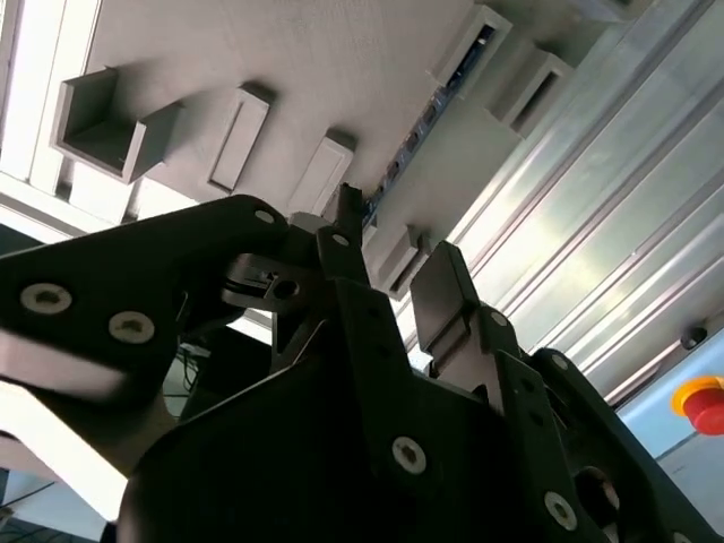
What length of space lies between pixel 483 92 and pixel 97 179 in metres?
0.219

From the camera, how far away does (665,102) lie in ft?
0.738

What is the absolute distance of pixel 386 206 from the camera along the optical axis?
0.830 feet

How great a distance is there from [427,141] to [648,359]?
0.750ft

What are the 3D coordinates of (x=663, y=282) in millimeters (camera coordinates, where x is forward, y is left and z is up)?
(281, -192, -9)

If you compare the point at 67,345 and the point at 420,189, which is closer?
the point at 67,345

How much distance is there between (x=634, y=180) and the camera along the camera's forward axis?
0.247 meters

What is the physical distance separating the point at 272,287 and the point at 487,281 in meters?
0.206

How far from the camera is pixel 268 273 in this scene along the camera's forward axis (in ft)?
0.344

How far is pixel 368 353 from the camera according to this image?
0.267 feet

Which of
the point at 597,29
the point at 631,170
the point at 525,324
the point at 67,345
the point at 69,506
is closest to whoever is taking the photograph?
the point at 67,345

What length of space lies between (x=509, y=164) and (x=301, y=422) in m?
0.213

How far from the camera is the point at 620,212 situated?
25.7 cm

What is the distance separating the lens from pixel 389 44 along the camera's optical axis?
21.0cm

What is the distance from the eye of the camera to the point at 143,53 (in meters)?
0.216

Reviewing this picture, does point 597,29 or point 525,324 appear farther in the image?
point 525,324

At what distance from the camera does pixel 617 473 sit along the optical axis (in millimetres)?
95

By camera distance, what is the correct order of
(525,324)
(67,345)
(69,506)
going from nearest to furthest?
(67,345)
(525,324)
(69,506)

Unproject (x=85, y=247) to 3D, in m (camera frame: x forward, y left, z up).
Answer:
(0.078, 0.048, 0.004)

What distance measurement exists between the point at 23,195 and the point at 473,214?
268mm

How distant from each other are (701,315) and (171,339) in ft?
1.113

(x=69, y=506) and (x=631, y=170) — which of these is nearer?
(x=631, y=170)

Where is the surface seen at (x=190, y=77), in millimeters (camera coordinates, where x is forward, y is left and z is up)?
(220, 84, 94)
